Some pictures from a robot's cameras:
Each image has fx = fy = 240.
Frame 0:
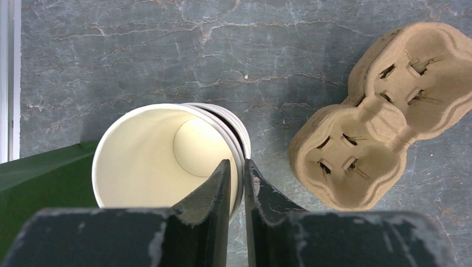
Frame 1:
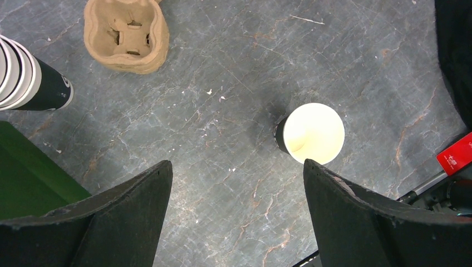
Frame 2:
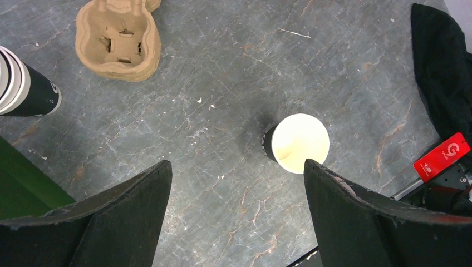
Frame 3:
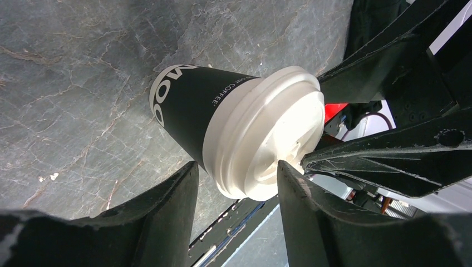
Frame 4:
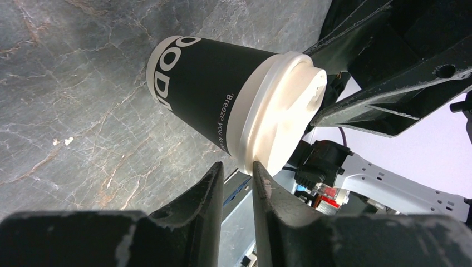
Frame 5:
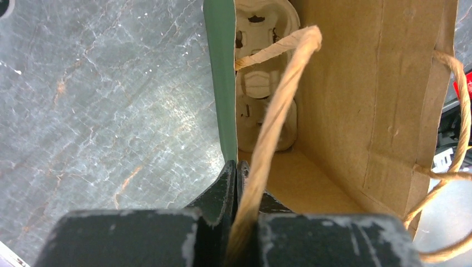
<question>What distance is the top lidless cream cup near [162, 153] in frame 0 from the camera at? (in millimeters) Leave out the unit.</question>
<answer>209</answer>
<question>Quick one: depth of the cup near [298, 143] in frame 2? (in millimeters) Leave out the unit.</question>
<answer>358</answer>
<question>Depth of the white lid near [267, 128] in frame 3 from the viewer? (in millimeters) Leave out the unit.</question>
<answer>126</answer>
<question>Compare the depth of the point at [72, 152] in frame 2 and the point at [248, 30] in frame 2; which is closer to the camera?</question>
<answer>point at [72, 152] in frame 2</answer>
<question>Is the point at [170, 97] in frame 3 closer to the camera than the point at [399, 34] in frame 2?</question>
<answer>Yes</answer>
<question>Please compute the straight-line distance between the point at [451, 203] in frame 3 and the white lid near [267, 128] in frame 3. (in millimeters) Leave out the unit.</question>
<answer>384</answer>
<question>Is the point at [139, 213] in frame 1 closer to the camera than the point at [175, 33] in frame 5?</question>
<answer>Yes</answer>
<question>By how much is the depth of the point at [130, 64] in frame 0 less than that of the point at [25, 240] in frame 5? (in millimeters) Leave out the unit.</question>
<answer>108</answer>
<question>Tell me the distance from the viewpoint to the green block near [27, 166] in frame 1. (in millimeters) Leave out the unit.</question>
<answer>336</answer>
